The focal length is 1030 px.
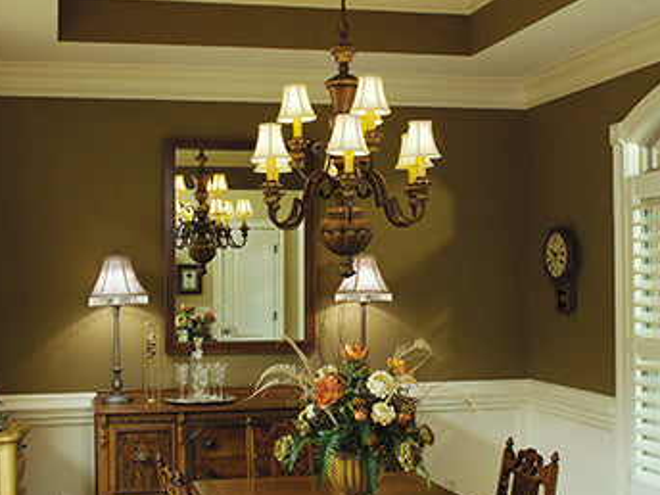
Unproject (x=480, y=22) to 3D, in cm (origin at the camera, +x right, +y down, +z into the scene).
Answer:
(74, -110, 512)

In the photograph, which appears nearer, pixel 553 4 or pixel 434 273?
pixel 553 4

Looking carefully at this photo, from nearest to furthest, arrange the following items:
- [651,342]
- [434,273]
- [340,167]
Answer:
[340,167]
[651,342]
[434,273]

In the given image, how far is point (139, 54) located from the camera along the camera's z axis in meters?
5.14

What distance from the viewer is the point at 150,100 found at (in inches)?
216

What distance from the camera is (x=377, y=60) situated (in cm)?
529

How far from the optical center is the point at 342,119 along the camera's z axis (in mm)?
3479

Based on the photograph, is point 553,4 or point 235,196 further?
point 235,196

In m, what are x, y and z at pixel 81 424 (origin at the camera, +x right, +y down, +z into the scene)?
(-1.31, 0.93, 5.33)

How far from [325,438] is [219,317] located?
2.41 meters

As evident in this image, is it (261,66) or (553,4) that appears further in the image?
(261,66)

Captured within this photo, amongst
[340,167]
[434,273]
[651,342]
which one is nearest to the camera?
[340,167]

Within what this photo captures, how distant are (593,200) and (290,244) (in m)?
1.61

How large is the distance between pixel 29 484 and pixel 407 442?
287cm

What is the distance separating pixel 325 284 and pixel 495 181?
1.16 m

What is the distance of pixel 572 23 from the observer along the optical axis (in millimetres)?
4596

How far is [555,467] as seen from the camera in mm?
3464

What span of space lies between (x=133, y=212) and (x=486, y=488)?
2525mm

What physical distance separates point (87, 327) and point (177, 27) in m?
1.62

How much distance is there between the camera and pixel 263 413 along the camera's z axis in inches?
198

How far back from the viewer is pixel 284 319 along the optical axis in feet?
18.3

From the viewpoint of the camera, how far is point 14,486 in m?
4.53

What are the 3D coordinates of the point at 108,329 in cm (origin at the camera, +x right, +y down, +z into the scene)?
(-117, 43, 540)
